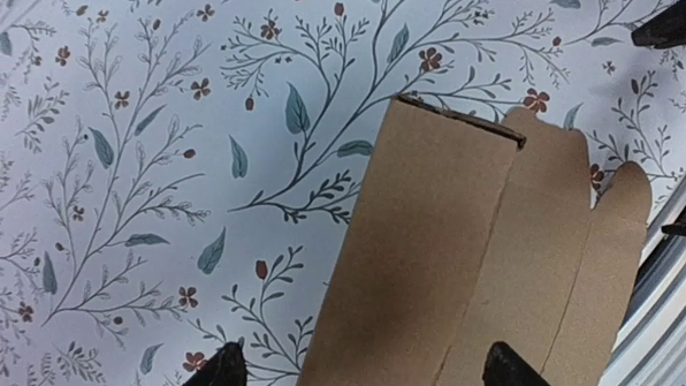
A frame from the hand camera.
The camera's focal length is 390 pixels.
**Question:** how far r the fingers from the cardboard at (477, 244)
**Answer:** about 6.1cm

